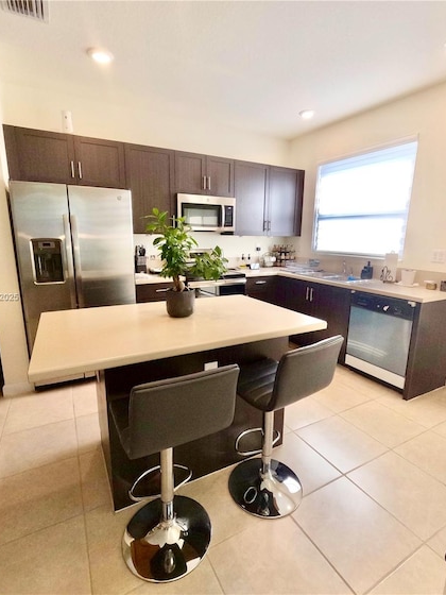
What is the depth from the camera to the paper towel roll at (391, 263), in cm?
317.2
